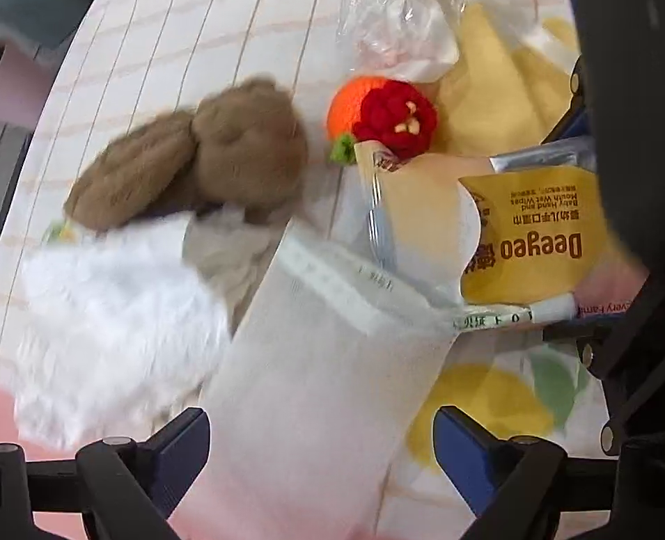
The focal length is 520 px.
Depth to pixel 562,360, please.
About 6.5 in.
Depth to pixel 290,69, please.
About 9.9 in.
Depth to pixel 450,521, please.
About 6.6 in.
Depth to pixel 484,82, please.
About 7.9 in.
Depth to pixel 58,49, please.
About 51.9 in.
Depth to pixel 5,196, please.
About 47.8 in.
